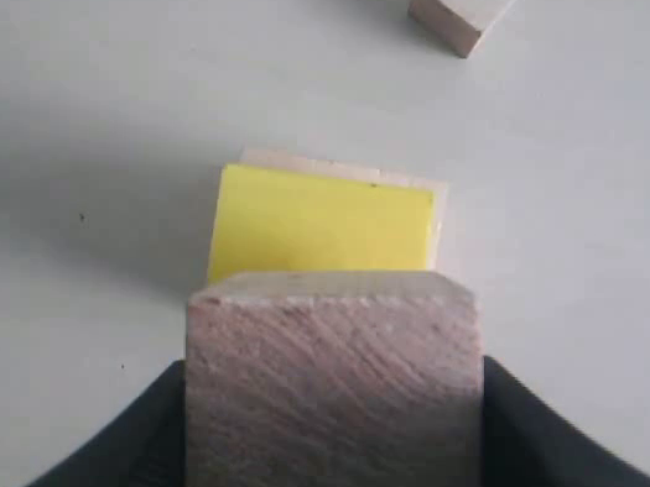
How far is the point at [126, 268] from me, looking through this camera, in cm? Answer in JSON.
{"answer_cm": 31.7}
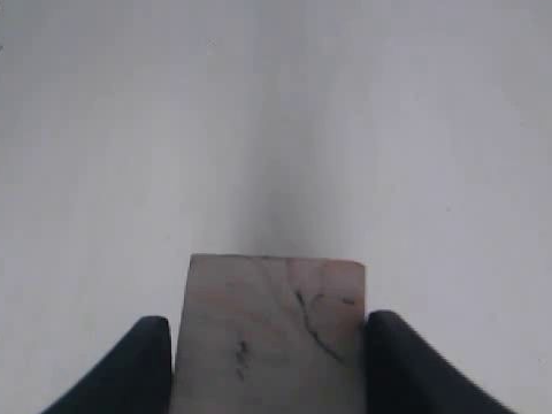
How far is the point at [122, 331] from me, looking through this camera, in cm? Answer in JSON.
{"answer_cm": 38.9}
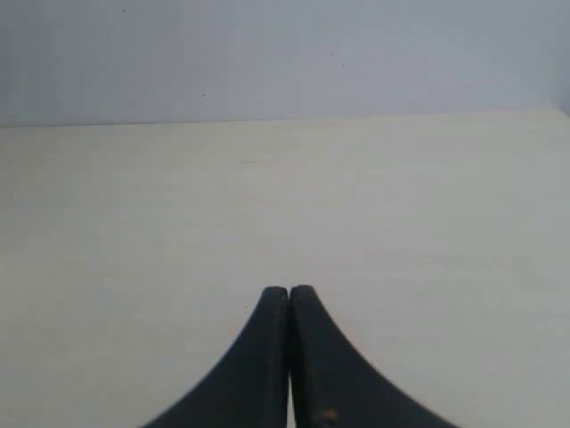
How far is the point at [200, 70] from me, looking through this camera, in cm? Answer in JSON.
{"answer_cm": 65.3}
